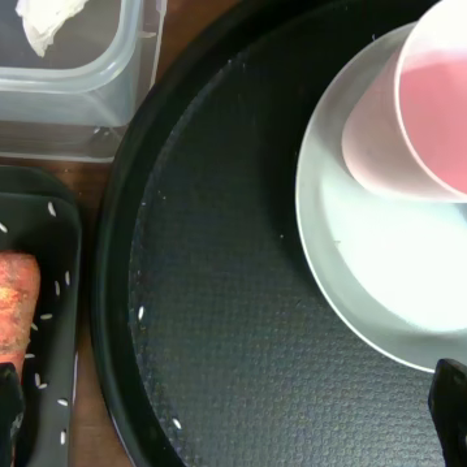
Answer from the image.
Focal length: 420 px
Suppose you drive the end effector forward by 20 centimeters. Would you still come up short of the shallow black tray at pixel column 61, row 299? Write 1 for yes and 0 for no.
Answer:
0
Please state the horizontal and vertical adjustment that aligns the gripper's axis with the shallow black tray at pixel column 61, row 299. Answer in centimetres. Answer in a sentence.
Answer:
The alignment correction needed for the shallow black tray at pixel column 61, row 299 in the tool frame is 8.7 centimeters to the left and 5.5 centimeters down.
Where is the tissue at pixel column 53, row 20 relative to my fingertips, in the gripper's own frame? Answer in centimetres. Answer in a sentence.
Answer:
Using the gripper's own axes, the move from the fingertips to the tissue at pixel column 53, row 20 is 8.5 centimeters to the left, 7.6 centimeters up and 15.9 centimeters forward.
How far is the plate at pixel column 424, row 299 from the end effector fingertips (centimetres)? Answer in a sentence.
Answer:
From the end effector fingertips to the plate at pixel column 424, row 299 it is 18.1 centimeters.
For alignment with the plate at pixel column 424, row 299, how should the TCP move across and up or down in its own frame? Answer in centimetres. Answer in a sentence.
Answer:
To line the gripper up with the plate at pixel column 424, row 299 in its own frame, it should move 11.1 centimeters to the right and 6.6 centimeters down.
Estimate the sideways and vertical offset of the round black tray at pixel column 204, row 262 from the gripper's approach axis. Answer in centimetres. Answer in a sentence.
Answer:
The sideways and vertical offset from the gripper's axis to the round black tray at pixel column 204, row 262 is 1.3 centimeters to the left and 4.1 centimeters down.
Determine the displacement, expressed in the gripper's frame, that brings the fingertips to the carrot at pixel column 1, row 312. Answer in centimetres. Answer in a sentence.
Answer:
The hand-frame displacement from the fingertips to the carrot at pixel column 1, row 312 is 10.3 centimeters to the left, 4.4 centimeters down and 8.5 centimeters forward.
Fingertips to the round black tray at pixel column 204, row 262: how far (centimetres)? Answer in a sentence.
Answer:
The distance from the fingertips to the round black tray at pixel column 204, row 262 is 13.5 centimeters.
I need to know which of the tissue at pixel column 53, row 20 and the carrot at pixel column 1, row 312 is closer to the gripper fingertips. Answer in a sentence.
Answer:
Of the carrot at pixel column 1, row 312 and the tissue at pixel column 53, row 20, the fingertips are closer to the carrot.
